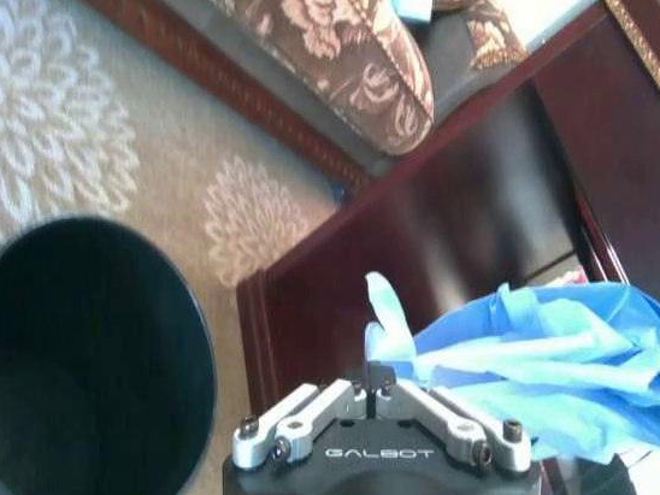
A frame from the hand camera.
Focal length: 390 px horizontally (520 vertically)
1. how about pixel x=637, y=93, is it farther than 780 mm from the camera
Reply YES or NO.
NO
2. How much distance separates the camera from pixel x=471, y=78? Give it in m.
1.184 m
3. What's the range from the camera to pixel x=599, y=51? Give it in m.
0.561 m
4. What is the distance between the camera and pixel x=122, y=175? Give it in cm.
74.8 cm
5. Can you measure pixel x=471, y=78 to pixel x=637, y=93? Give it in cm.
69.6 cm
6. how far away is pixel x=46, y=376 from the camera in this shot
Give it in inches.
20.3 in
